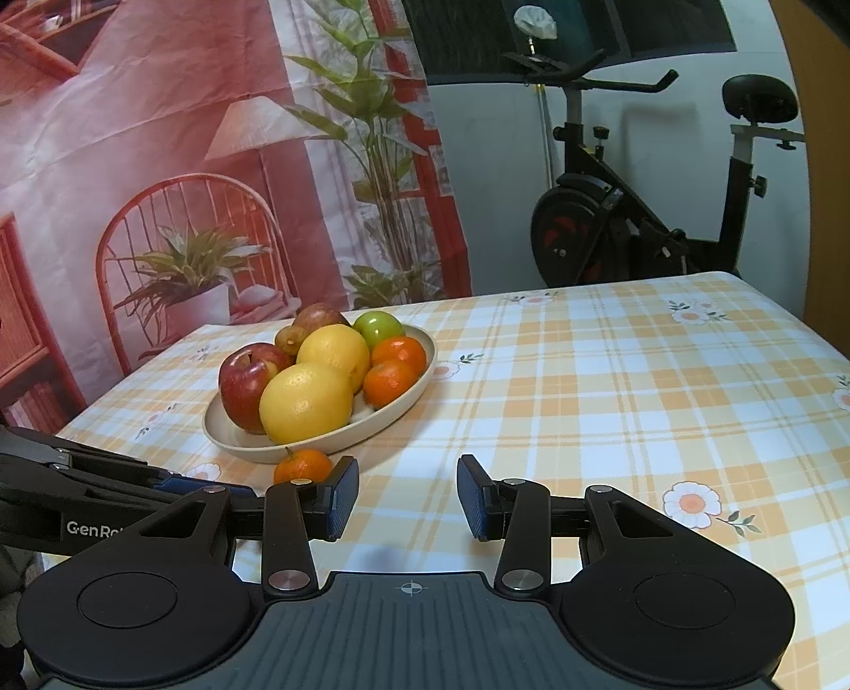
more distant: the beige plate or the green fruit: The green fruit.
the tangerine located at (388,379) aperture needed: 3.7 centimetres.
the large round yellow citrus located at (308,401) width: 6.0 centimetres.
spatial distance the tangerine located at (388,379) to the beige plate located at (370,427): 3.9 centimetres.
